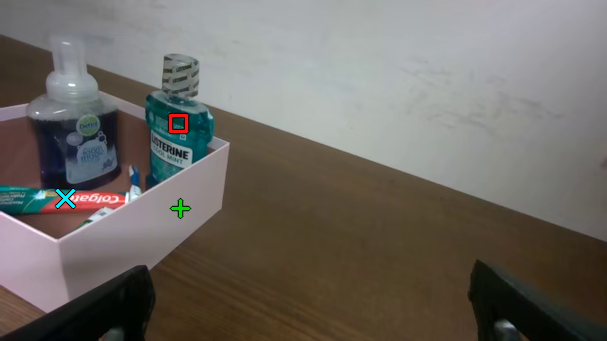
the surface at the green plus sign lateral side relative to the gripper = Left.
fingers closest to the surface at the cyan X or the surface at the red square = The surface at the red square.
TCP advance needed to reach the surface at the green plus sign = 18.1 cm.
